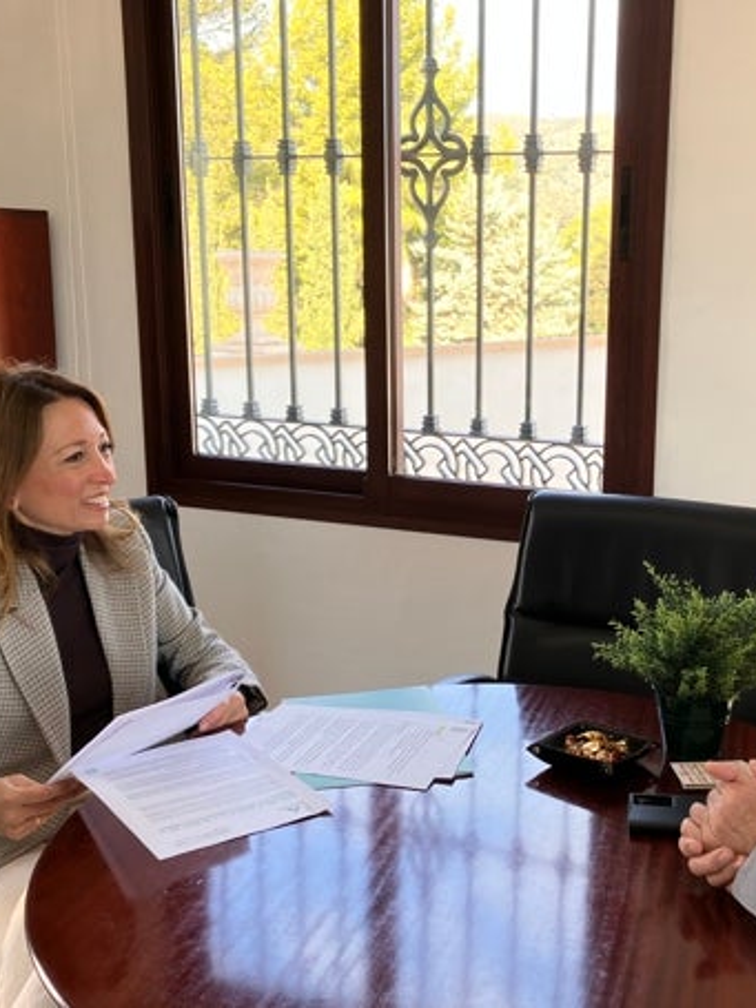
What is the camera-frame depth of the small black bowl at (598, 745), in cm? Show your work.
Edges: (532, 741), (637, 765)
Real span across the view ≈ 14.2 cm
Apparent span = √((637 - 532)² + (765 - 741)²) = 108 px
Focal length ≈ 1130 px
Distance = focal length · real span / apparent span = 1130 · 14.2 / 108 = 148.6 cm
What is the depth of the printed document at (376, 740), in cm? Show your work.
Edges: (245, 731), (467, 756)
Real span across the view ≈ 30.5 cm
Apparent span = √((467 - 245)² + (756 - 731)²) = 223 px
Distance = focal length · real span / apparent span = 1130 · 30.5 / 223 = 154.6 cm
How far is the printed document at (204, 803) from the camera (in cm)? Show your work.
Edges: (79, 776), (330, 809)
Real span across the view ≈ 30.7 cm
Apparent span = √((330 - 79)² + (809 - 776)²) = 253 px
Distance = focal length · real span / apparent span = 1130 · 30.7 / 253 = 137.1 cm
